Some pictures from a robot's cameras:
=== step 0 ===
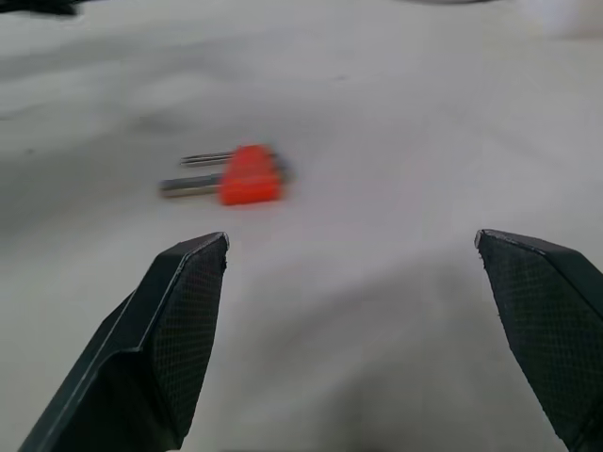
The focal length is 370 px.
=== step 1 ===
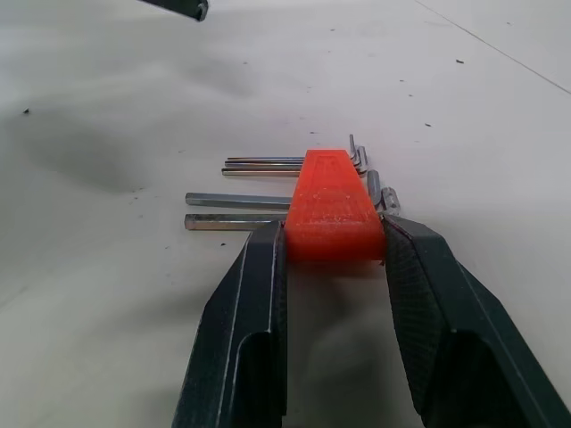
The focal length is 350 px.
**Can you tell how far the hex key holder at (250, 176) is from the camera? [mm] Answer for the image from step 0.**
about 180 mm

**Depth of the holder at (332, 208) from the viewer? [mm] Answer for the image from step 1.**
about 98 mm

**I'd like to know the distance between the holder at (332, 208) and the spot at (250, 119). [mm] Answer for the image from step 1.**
about 75 mm

